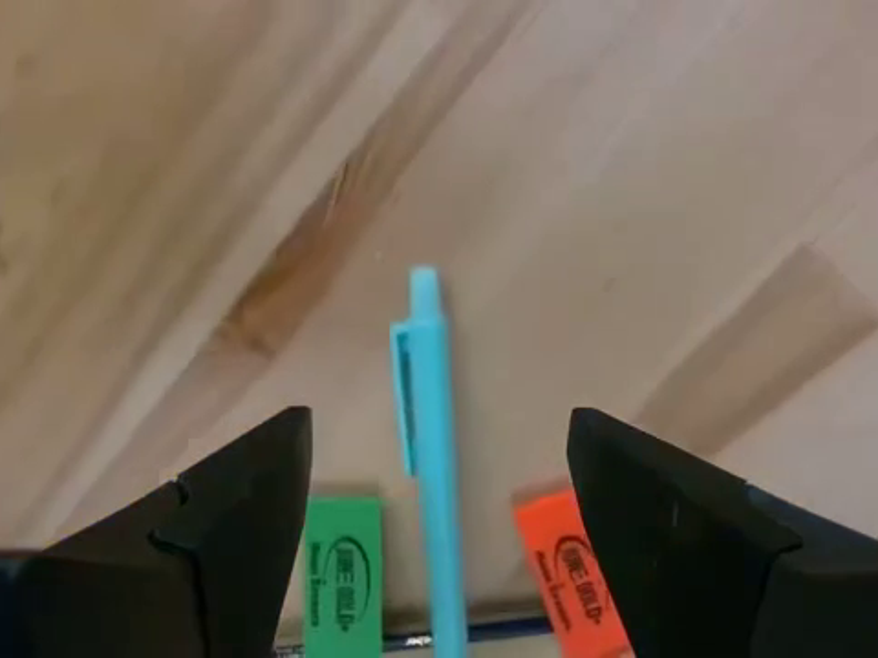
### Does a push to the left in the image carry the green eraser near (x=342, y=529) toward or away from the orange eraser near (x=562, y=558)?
Away from

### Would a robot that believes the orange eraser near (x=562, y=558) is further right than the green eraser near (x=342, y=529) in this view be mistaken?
No

